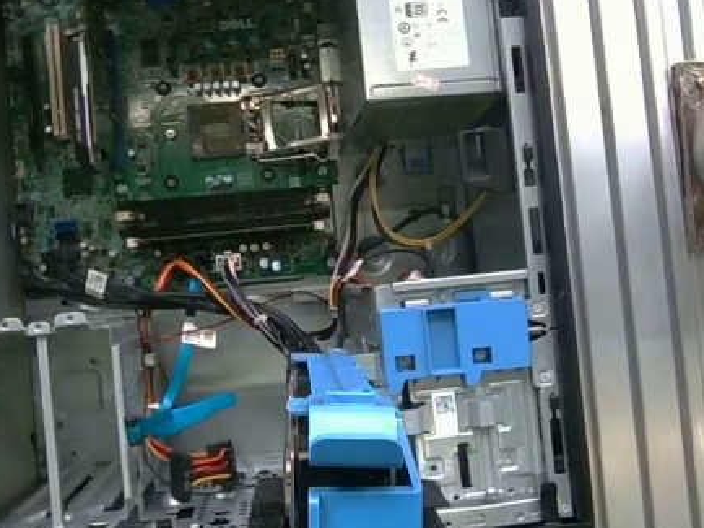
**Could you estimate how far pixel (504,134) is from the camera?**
377 millimetres

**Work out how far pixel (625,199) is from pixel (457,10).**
265 millimetres

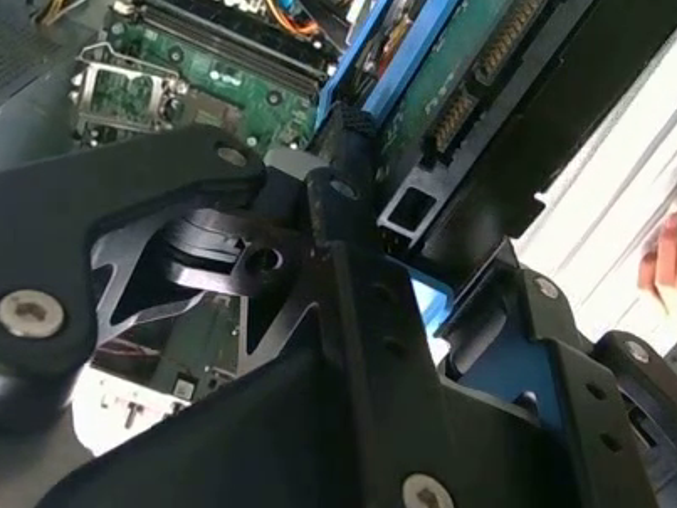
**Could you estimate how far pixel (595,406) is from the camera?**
90 millimetres

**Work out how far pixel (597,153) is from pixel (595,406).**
453 millimetres

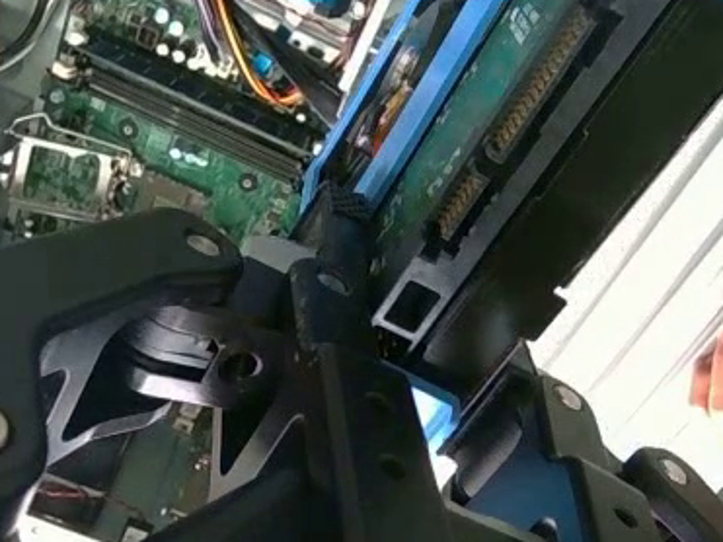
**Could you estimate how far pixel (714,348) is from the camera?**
522 millimetres

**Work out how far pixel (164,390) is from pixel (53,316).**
29 millimetres

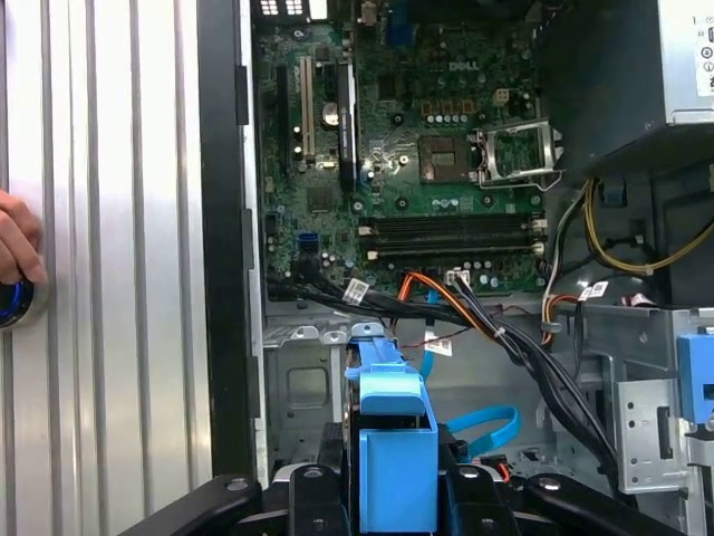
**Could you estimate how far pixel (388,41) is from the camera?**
389 millimetres

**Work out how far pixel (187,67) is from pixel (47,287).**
235 millimetres

